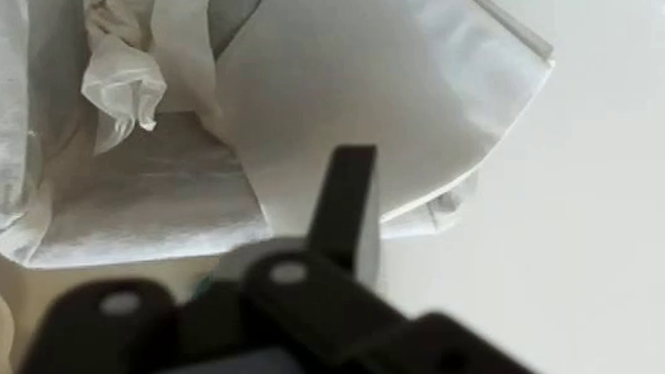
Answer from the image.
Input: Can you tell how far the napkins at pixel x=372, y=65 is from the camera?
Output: around 36.2 centimetres
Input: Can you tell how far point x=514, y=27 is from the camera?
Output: around 32.4 centimetres
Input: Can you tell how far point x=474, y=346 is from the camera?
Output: around 9.5 centimetres
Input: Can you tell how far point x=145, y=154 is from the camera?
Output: around 39.7 centimetres
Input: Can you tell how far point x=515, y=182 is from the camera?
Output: around 46.5 centimetres
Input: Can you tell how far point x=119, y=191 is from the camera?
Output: around 38.0 centimetres
